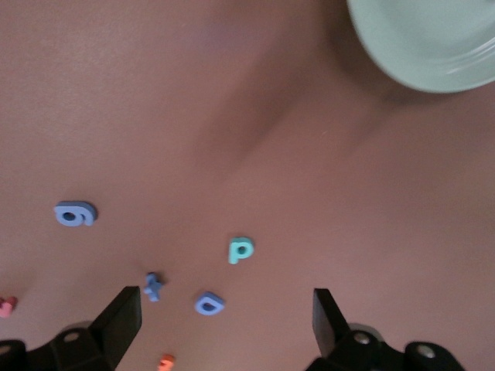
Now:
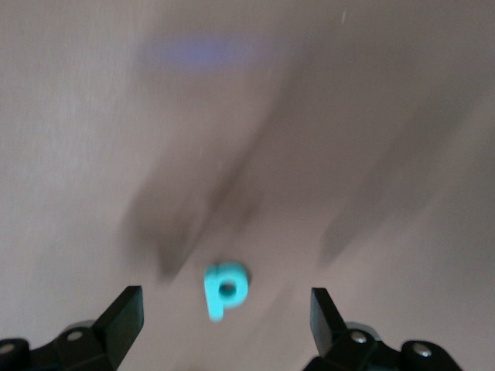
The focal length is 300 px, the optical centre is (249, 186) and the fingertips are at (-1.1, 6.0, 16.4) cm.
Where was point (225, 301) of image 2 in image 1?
[239, 254]
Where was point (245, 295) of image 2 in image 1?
[251, 254]
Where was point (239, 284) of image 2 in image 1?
[248, 248]
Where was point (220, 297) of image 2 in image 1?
[237, 253]
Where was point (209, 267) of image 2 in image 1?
[234, 238]
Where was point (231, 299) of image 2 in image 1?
[243, 255]
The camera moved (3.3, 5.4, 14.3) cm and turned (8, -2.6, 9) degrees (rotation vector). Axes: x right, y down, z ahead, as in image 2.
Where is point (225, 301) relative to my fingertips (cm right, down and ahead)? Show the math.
In image 1: (239, 254)
Lens distortion: small
With the camera's turn undone = (239, 254) rotated by (-8, 2.6, -9) degrees = (267, 299)
Parallax in x = 267 - 225 = 42 px
Pixels from centre = 267 - 249 = 18 px
Depth = (focal length * move right - pixels from centre * move ahead) / parallax = (300 * 3.3 - 18 * 14.3) / 42 = (990 - 257.4) / 42 = 732.6 / 42 = 17.4 cm
Right of the camera = (x - centre x) * depth / focal length = (225 - 249) * 17.4 / 300 = -1.4 cm
Down from the camera = (y - centre y) * depth / focal length = (301 - 186) * 17.4 / 300 = 6.7 cm
From the fingertips = (right, down, depth) - fingertips = (-1.4, 6.7, 17.4) - (-1.1, 6.0, 16.4) = (-0.3, 0.7, 1.0) cm
Between the fingers? maybe
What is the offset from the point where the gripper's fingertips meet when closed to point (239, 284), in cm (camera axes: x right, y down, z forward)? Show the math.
In image 1: (248, 248)
Lens distortion: small
With the camera's turn undone = (248, 248) rotated by (-8, 2.6, -9) degrees = (275, 292)
Parallax in x = 275 - 239 = 36 px
Pixels from centre = 275 - 249 = 26 px
Depth = (focal length * move right - pixels from centre * move ahead) / parallax = (300 * 3.3 - 26 * 14.3) / 36 = (990 - 371.8) / 36 = 618.2 / 36 = 17.2 cm
Right of the camera = (x - centre x) * depth / focal length = (239 - 249) * 17.2 / 300 = -0.6 cm
Down from the camera = (y - centre y) * depth / focal length = (284 - 186) * 17.2 / 300 = 5.6 cm
From the fingertips = (right, down, depth) - fingertips = (-0.6, 5.6, 17.2) - (-1.1, 6.0, 16.4) = (0.5, -0.4, 0.8) cm
Between the fingers? maybe
